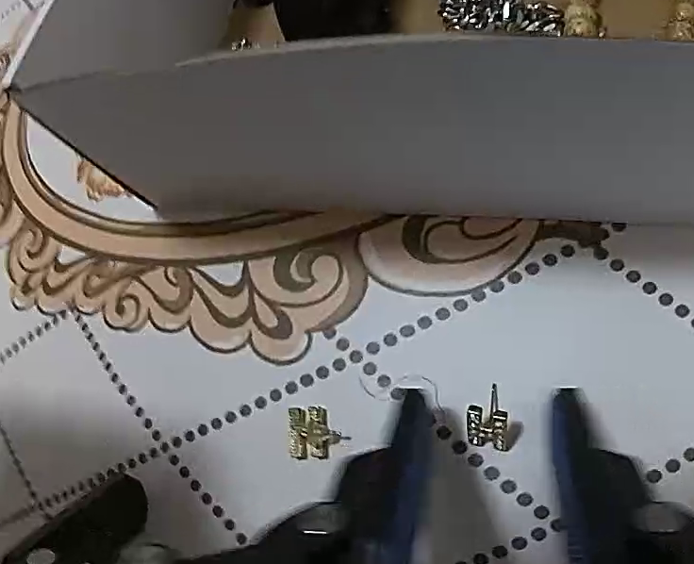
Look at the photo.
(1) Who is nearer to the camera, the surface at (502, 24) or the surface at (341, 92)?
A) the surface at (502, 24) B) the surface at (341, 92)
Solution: B)
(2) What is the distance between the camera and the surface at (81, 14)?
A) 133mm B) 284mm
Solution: A)
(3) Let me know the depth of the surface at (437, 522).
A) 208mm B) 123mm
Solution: B)
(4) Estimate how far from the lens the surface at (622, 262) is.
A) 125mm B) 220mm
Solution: A)
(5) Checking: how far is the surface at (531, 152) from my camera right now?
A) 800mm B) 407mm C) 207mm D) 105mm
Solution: D)
